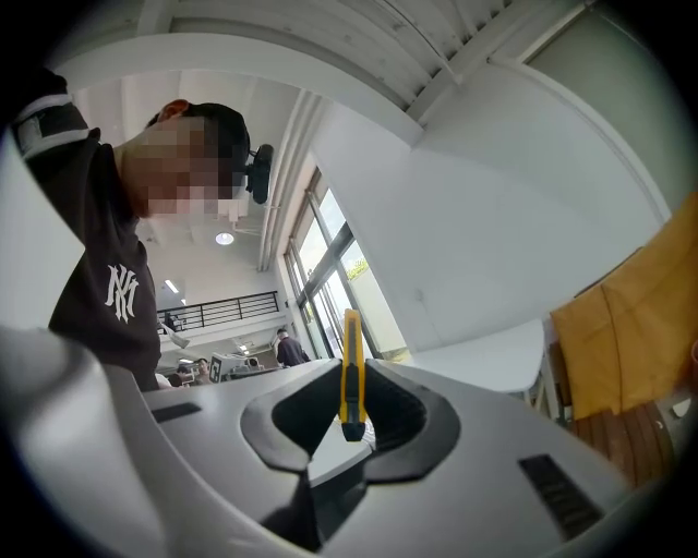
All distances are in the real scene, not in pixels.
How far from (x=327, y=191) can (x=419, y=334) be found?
344.1 centimetres

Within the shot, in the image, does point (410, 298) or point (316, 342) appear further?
point (316, 342)

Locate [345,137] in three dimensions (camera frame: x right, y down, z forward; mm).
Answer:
(-63, -2211, 2102)

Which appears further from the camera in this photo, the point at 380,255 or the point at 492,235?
the point at 380,255

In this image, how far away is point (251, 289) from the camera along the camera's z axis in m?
6.00

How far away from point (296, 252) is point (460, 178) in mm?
4994

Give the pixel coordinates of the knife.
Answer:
(351,370)

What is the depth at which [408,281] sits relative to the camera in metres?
1.62

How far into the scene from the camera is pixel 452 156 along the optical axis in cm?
103.6

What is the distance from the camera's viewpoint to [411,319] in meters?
1.64

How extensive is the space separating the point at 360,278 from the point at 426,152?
210.6 centimetres

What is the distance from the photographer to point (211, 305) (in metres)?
4.96

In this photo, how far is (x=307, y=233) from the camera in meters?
4.69

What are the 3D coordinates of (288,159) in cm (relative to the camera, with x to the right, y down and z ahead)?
(-140.0, -277.3, 318.8)

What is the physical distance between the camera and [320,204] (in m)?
3.82

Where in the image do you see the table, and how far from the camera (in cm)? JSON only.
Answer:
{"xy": [479, 353], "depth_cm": 75.7}

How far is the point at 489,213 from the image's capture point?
36.31 inches

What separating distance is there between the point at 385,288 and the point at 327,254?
1.86m
